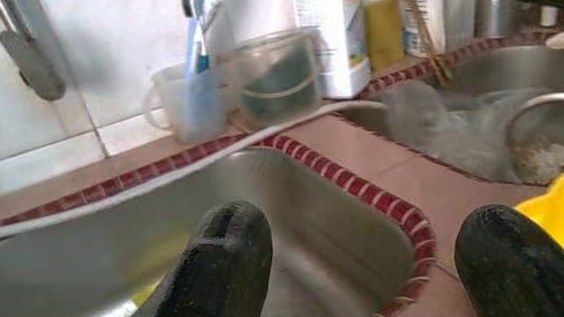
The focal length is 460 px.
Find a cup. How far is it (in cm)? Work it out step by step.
Location: (192, 104)
Edges: (144, 103), (222, 103)
Span in pixels = 222 - 144 = 78 px
True span ≈ 9.7 cm
Distance = focal length · true span / span in pixels = 460 · 9.7 / 78 = 57.2 cm
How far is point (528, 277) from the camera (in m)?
0.074
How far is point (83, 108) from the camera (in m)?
0.517
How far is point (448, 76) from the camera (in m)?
0.698
